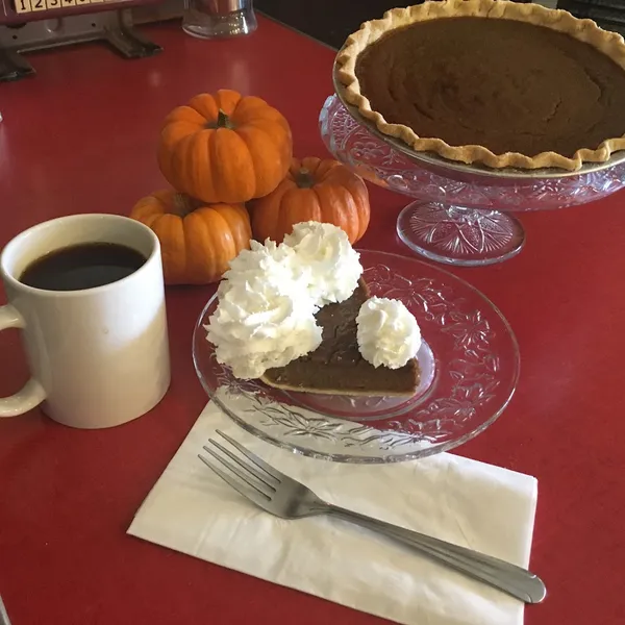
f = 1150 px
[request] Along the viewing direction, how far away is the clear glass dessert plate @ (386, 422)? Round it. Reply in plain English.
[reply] The z-distance from the camera to the clear glass dessert plate @ (386, 422) is 60 centimetres.
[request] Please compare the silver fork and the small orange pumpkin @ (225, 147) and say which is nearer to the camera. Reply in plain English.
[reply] Of the small orange pumpkin @ (225, 147) and the silver fork, the one nearer the lens is the silver fork.
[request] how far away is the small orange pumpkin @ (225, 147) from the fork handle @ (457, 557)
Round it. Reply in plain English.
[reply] The actual distance between the fork handle @ (457, 557) and the small orange pumpkin @ (225, 147) is close to 28 centimetres.
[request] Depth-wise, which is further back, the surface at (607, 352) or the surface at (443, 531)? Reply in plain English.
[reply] Between the surface at (443, 531) and the surface at (607, 352), the one that lies farther from the camera is the surface at (607, 352).
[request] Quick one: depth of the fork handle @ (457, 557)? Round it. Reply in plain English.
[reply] Measured from the camera, the fork handle @ (457, 557) is 54 centimetres away.
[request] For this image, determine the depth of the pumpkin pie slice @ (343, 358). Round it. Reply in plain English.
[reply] The distance from the camera to the pumpkin pie slice @ (343, 358) is 61 centimetres.
